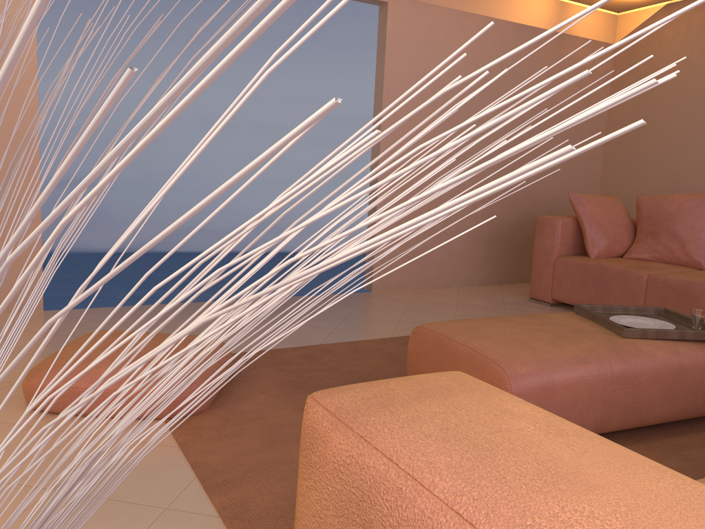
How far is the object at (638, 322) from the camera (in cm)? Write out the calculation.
Edge pixels: (610, 320), (674, 325)
Physical size ~ 25.7 cm
Apparent size = sqrt((674 - 610)**2 + (325 - 320)**2) = 64 px
Focal length ~ 610 px
Depth = focal length * physical size / apparent size = 610 * 25.7 / 64 = 245.0 cm
